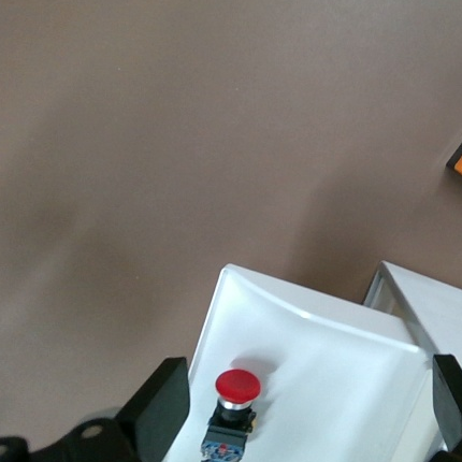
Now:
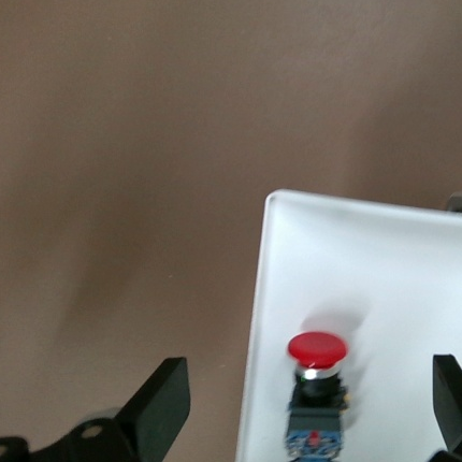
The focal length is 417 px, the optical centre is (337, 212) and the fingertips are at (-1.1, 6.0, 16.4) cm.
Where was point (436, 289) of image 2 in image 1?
[336, 357]
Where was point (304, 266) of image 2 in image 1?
[241, 322]
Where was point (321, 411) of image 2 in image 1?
[231, 431]
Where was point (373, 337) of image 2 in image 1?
[282, 381]
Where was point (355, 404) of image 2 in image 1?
[260, 425]
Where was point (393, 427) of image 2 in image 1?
[284, 446]
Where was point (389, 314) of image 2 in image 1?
[298, 367]
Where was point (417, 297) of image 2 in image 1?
[321, 359]
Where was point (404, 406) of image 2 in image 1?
[295, 432]
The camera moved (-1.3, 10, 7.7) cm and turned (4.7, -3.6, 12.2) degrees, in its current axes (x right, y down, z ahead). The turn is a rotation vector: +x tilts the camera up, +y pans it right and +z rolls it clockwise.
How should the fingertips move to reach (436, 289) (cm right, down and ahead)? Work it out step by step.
Match in image 1: (336, 357)
Lens distortion: small
Without the rotation = (336, 357) rotated by (-4.7, 3.6, -12.2) degrees = (398, 391)
Shift in y = 391 - 289 = 102 px
Pixels from centre = 391 - 212 = 179 px
Depth = (focal length · move down - pixels from centre · move ahead) / shift = (417 · 10 - 179 · 7.7) / 102 = (4170 - 1378.3) / 102 = 2791.7 / 102 = 27.4 cm
Right of the camera = (x - centre x) · depth / focal length = (436 - 337) · 27.4 / 417 = 6.5 cm
Down from the camera = (y - centre y) · depth / focal length = (289 - 212) · 27.4 / 417 = 5.1 cm
Offset = (right, down, depth) - fingertips = (6.5, 5.1, 27.4) - (-1.1, 6.0, 16.4) = (7.6, -0.9, 11.0) cm
Would the fingertips close on that exact spot? no
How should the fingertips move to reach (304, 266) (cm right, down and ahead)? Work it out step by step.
Match in image 1: (241, 322)
Lens distortion: small
Without the rotation = (241, 322) rotated by (-4.7, 3.6, -12.2) degrees = (295, 373)
Shift in y = 373 - 266 = 107 px
Pixels from centre = 373 - 212 = 161 px
Depth = (focal length · move down - pixels from centre · move ahead) / shift = (417 · 10 - 161 · 7.7) / 107 = (4170 - 1239.7) / 107 = 2930.3 / 107 = 27.4 cm
Right of the camera = (x - centre x) · depth / focal length = (304 - 337) · 27.4 / 417 = -2.2 cm
Down from the camera = (y - centre y) · depth / focal length = (266 - 212) · 27.4 / 417 = 3.5 cm
Offset = (right, down, depth) - fingertips = (-2.2, 3.5, 27.4) - (-1.1, 6.0, 16.4) = (-1.1, -2.5, 11.0) cm
Would the fingertips close on that exact spot? no
